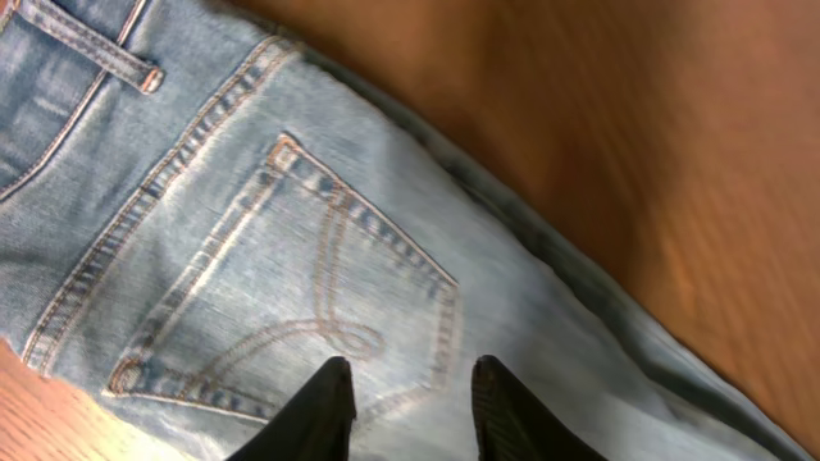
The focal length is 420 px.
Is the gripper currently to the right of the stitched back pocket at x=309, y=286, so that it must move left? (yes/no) Yes.
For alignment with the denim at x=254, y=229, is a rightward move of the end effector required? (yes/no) No.
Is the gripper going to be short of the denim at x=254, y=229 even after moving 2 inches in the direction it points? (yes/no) Yes.
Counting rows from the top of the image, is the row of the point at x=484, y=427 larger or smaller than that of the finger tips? Larger.
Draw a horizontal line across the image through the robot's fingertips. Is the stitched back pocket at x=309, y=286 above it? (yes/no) Yes.
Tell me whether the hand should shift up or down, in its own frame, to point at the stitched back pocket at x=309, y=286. Down.
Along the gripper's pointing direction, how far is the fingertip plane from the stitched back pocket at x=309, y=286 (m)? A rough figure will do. 0.10 meters.
